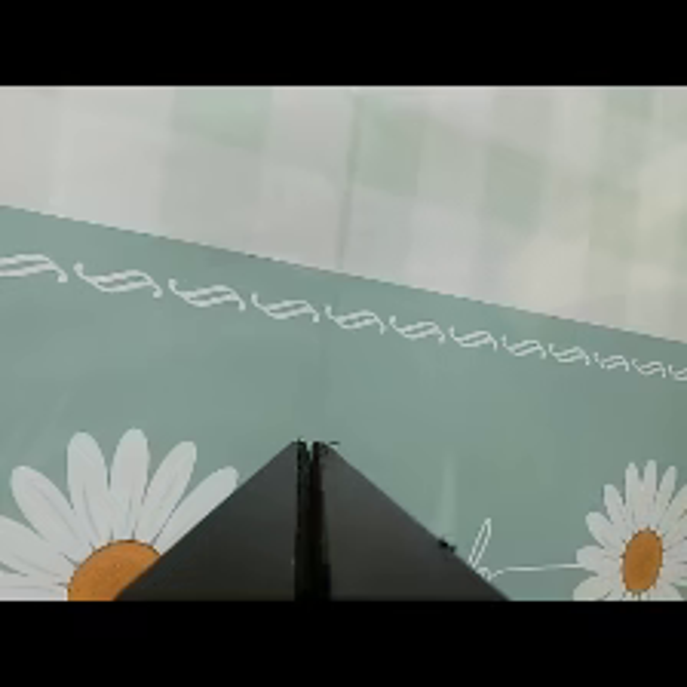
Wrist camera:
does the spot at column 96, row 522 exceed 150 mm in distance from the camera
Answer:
Yes
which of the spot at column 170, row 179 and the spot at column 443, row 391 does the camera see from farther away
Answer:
spot at column 443, row 391
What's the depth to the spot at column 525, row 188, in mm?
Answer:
371
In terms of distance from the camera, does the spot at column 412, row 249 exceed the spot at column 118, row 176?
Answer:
Yes
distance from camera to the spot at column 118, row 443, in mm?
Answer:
272
